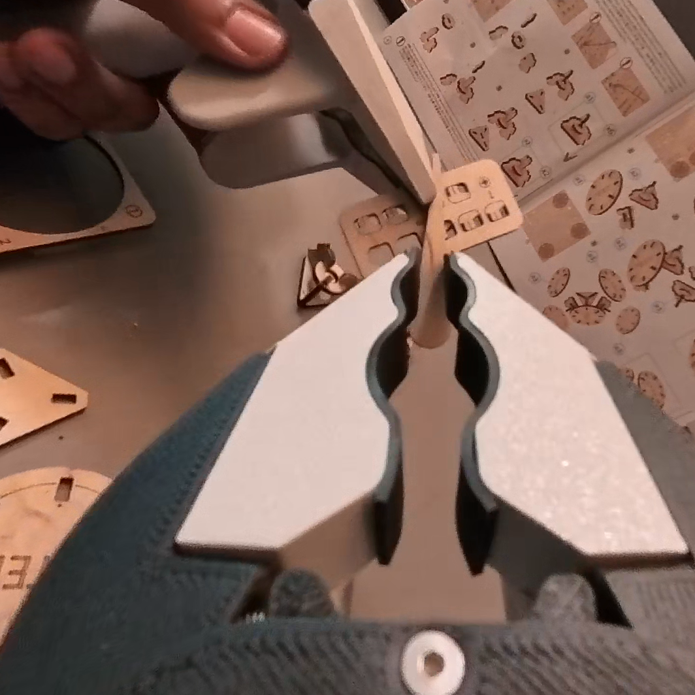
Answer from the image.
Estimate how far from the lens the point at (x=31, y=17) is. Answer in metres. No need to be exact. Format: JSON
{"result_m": 0.16}
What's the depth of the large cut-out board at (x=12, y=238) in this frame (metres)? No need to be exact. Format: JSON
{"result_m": 0.18}
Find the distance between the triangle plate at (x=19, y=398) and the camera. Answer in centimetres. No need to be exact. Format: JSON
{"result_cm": 17}
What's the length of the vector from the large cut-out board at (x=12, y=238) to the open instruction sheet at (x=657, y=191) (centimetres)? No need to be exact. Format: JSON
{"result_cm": 33}
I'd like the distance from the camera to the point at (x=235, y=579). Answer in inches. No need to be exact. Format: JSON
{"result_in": 3}
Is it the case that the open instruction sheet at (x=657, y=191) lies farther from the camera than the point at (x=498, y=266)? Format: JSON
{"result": false}
